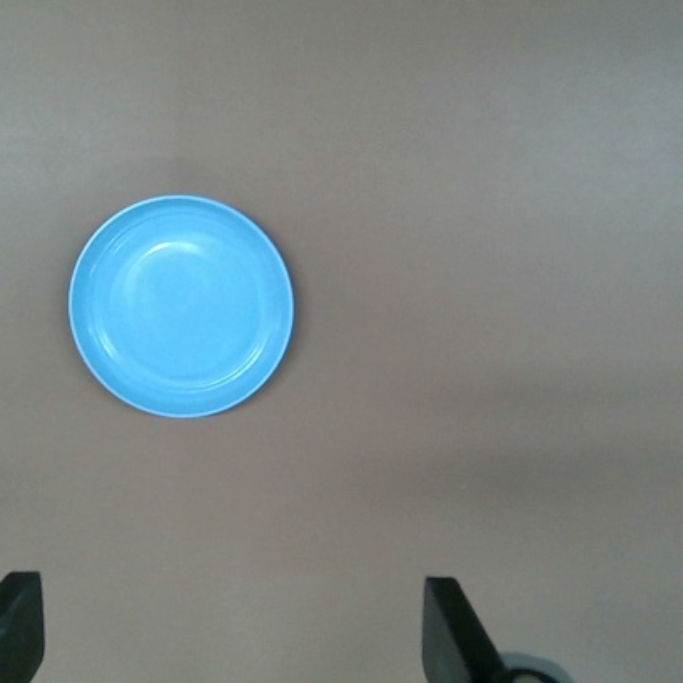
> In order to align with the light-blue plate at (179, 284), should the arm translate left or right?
Left
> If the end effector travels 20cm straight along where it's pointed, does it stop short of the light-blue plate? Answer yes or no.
Yes
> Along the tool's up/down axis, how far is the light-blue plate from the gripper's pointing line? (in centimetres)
7.2cm up
